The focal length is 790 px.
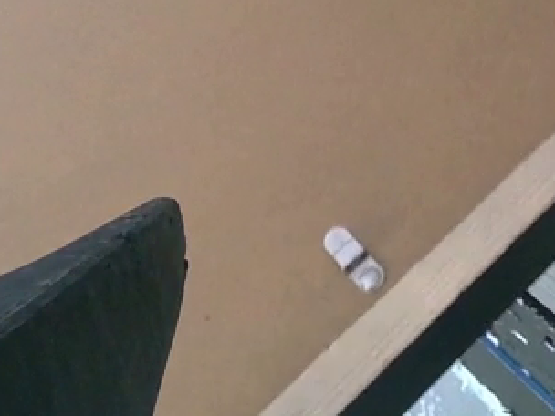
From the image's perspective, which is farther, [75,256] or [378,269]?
[378,269]

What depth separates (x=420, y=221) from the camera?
8.09 inches

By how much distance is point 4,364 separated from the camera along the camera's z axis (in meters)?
0.095

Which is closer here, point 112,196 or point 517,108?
point 517,108

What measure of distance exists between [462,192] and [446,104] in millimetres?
30

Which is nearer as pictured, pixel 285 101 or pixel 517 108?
pixel 517 108

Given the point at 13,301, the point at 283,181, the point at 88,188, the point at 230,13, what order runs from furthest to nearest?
the point at 230,13 > the point at 88,188 > the point at 283,181 > the point at 13,301

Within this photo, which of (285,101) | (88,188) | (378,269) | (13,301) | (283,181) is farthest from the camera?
(88,188)

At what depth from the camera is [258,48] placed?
286 mm

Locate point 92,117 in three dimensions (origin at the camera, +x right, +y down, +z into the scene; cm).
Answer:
(-6.8, -3.5, 31.3)

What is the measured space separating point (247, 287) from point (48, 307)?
123mm

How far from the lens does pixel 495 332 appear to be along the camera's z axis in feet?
1.516

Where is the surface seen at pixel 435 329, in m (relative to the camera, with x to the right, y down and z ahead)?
(0.037, 0.028, 0.185)

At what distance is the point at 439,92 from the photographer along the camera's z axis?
22.5 cm

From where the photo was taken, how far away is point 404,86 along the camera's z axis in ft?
0.773

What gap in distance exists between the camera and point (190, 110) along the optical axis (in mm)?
284

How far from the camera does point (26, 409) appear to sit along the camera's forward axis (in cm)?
10.1

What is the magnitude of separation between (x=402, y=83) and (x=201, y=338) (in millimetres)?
93

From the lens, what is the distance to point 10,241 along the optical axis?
29.0 centimetres

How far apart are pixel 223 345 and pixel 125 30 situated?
17.2 centimetres

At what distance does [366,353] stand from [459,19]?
111mm

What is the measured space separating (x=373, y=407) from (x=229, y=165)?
0.328 feet

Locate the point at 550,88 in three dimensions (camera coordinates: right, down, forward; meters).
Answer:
(0.074, -0.032, 0.203)
